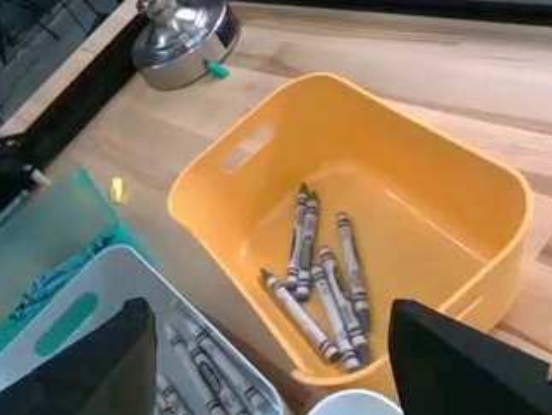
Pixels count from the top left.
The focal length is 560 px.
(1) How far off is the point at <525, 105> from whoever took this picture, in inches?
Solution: 15.7
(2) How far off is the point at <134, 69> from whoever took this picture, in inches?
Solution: 26.8
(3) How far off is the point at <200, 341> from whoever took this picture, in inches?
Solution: 14.8
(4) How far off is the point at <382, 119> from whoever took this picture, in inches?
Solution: 14.1
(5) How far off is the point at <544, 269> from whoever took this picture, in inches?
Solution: 12.7
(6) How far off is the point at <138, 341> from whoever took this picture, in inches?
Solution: 3.3
